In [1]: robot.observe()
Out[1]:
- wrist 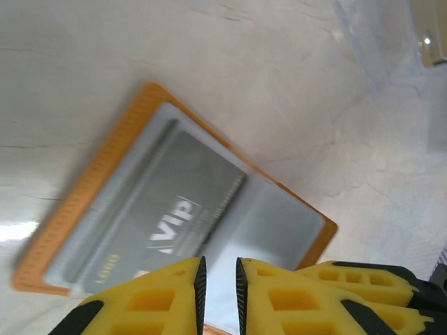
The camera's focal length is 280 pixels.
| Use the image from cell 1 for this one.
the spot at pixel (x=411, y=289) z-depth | 4.9 in |
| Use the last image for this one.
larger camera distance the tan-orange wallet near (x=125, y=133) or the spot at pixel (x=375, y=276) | The spot at pixel (x=375, y=276) |
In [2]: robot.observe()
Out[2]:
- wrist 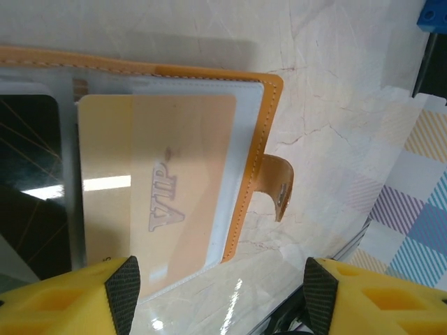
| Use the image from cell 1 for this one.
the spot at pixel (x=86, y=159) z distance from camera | 4.6 in |
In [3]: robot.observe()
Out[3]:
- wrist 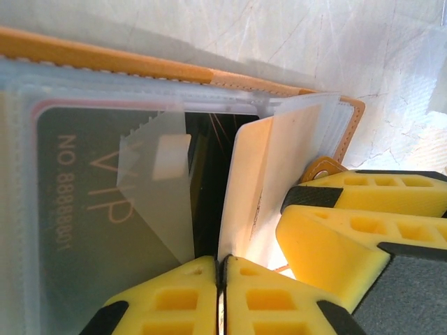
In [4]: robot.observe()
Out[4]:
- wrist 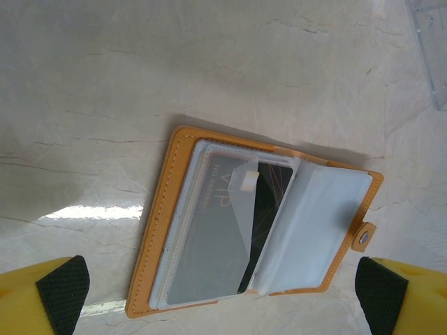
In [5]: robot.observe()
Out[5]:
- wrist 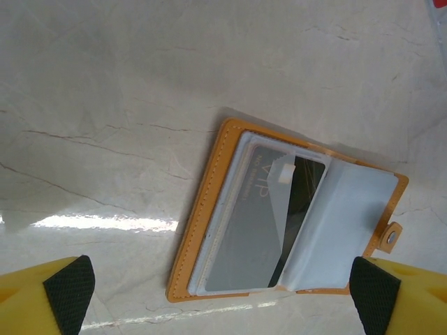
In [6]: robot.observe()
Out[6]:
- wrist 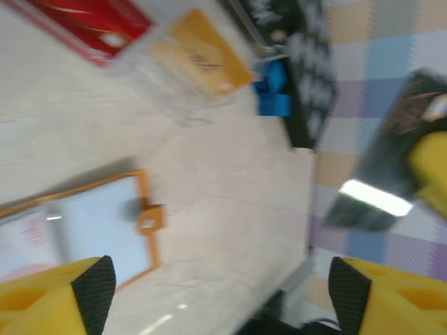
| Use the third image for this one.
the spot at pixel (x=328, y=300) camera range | 2.5 in |
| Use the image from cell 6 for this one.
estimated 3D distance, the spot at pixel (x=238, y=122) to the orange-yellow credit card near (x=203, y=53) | 6.3 in |
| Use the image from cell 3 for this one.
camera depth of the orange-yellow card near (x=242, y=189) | 3.3 in |
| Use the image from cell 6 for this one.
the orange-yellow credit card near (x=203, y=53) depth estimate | 8.9 in |
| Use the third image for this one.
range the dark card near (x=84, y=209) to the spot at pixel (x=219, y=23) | 2.1 in |
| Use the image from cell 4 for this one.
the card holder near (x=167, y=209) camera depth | 5.0 in |
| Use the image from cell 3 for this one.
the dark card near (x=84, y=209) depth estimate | 2.2 in |
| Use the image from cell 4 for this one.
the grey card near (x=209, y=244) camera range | 5.6 in |
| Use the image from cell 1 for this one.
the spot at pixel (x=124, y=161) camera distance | 4.6 in |
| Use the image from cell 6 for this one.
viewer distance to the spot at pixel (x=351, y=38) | 25.3 in |
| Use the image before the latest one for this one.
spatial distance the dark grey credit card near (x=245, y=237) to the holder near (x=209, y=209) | 1.1 in |
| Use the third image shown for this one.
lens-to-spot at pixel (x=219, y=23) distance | 2.6 in |
